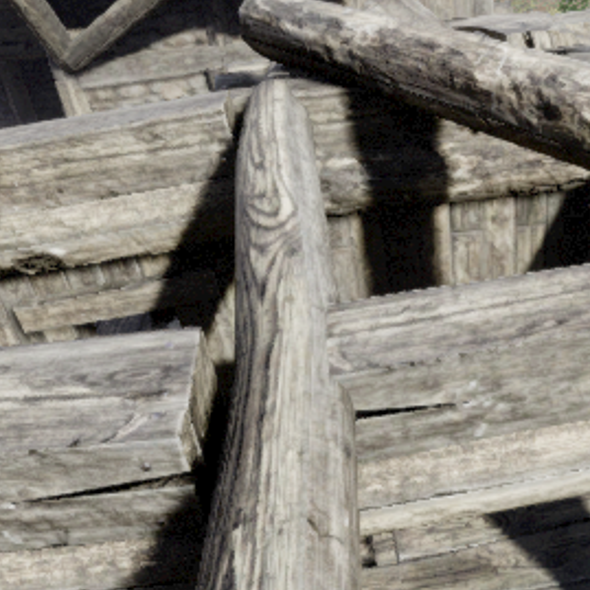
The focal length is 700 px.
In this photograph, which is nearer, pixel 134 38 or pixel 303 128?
pixel 303 128

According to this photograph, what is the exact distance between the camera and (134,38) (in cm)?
1233

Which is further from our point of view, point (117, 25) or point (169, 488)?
point (117, 25)

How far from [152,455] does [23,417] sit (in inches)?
16.4

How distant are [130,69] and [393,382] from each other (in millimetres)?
11451

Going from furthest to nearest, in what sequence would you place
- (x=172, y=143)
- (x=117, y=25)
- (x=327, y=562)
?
(x=117, y=25), (x=172, y=143), (x=327, y=562)

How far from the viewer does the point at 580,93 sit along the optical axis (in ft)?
9.41

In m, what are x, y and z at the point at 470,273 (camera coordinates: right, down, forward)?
(1.32, -0.16, 5.04)

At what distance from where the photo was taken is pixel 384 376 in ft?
7.11

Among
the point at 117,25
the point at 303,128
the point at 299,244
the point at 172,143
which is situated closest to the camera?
the point at 299,244

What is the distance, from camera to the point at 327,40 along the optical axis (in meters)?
4.14

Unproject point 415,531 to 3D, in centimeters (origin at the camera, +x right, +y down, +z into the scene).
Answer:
(93, 178, 511)

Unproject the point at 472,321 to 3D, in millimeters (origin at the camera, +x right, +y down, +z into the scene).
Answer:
(600, 88, 2258)

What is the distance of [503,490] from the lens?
2.35 metres

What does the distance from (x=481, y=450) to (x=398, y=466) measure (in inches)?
11.5

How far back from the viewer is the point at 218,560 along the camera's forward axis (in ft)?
5.49

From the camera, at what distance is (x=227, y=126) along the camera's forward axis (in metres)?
4.25

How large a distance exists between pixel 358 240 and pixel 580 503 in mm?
2571

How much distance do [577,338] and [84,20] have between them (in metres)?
11.8

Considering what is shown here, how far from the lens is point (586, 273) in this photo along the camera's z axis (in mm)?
2375

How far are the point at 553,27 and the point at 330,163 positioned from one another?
1.83 meters

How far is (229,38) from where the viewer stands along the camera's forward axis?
12170mm
